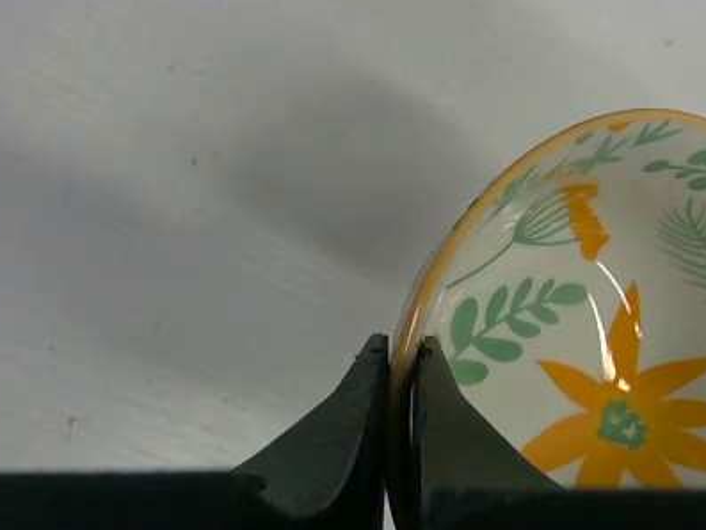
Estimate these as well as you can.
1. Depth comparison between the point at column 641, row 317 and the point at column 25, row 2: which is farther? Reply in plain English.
I think the point at column 25, row 2.
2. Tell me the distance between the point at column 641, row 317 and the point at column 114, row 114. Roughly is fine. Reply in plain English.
About 17 cm, straight-line.
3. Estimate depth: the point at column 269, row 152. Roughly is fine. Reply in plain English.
Roughly 24 cm from the viewpoint.
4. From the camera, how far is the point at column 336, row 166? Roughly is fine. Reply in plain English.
Somewhere near 24 cm.
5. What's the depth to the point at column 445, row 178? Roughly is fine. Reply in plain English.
About 26 cm.
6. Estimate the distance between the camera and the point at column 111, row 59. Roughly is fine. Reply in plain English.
That's 22 cm.
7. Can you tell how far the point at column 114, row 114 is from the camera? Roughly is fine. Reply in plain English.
It's roughly 22 cm from the lens.
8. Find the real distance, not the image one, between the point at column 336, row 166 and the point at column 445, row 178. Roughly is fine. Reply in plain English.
Just about 4 cm.
